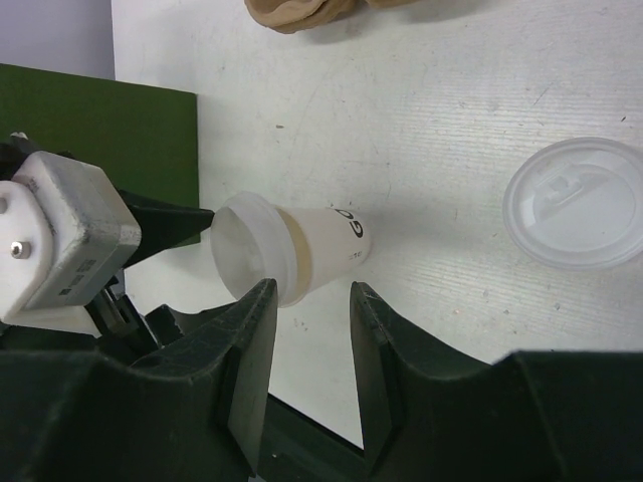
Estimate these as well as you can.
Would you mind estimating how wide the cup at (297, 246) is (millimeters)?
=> My estimate is 77 mm.
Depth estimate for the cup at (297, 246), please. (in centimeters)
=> Around 29 cm.
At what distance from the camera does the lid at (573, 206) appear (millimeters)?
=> Roughly 274 mm.
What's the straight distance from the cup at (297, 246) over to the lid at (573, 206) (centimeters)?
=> Around 20 cm, point to point.
